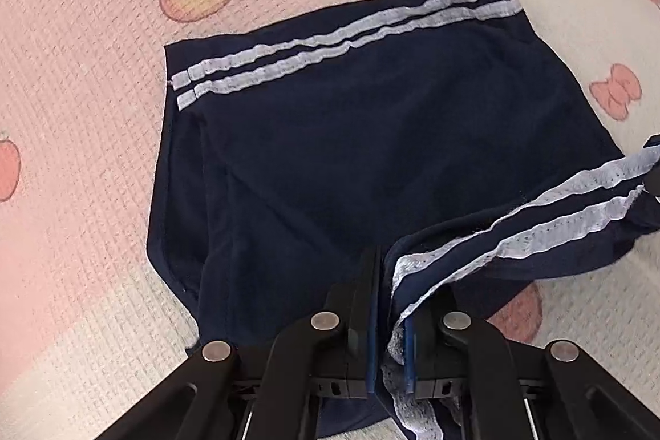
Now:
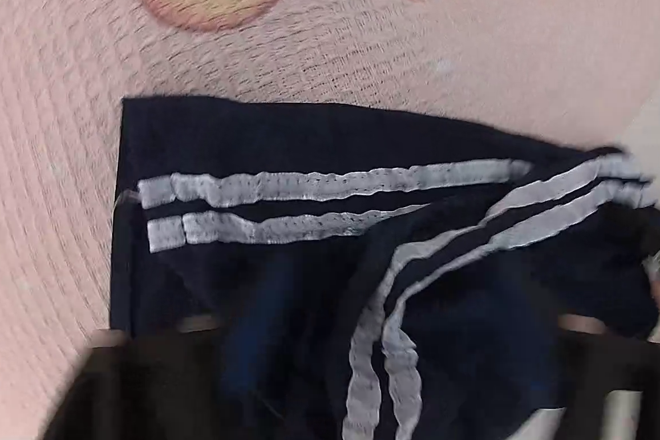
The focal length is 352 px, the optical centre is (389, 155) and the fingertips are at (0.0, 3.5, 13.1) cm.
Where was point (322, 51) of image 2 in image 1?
[260, 9]
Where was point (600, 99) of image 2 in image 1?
out of view
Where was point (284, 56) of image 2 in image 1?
[241, 17]
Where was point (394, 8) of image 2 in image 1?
out of view
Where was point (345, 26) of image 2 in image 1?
out of view
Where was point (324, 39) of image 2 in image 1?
[260, 4]
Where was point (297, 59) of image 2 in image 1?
[248, 16]
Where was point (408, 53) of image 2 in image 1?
out of view
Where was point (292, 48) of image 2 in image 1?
[244, 13]
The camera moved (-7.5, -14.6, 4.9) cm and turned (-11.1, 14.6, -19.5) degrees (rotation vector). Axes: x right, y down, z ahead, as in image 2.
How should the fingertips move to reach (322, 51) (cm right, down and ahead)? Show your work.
In image 1: (260, 9)
Lens distortion: too large to triangulate
Depth ≈ 13.3 cm
Right of the camera ≈ -2.7 cm
Down from the camera ≈ -4.1 cm
Offset = (right, down, depth) − fingertips = (-2.7, -4.1, 13.3) − (0.0, 3.5, 13.1) = (-2.7, -7.6, 0.2) cm
Between the fingers? no
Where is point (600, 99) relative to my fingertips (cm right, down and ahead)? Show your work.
In image 1: out of view, so can't triangulate
Depth ≈ 19.2 cm
Right of the camera ≈ 13.3 cm
Down from the camera ≈ -3.6 cm
Offset = (right, down, depth) − fingertips = (13.3, -3.6, 19.2) − (0.0, 3.5, 13.1) = (13.3, -7.1, 6.1) cm
Between the fingers? no
